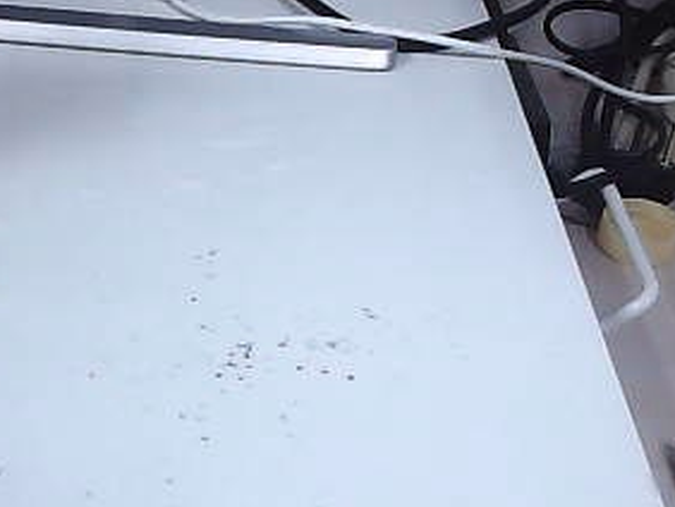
Depth estimate for the surface at (x=381, y=159), please. Answer in cm. Round it. Digits only. -> 37
Would you say the surface at (x=333, y=460) is behind the surface at (x=132, y=285), depth-wise, from the camera's view? Answer yes or no. -> No
Tell me which of the surface at (x=116, y=87) and the surface at (x=551, y=118) is more distant from the lens. -> surface at (x=551, y=118)
Measured from the camera, is the surface at (x=295, y=434) farther than the surface at (x=494, y=34)? Answer yes or no. -> No
What's the length of the vector from the surface at (x=333, y=460) to the surface at (x=116, y=87)? Answer in cm. Round it. Digits only. -> 21
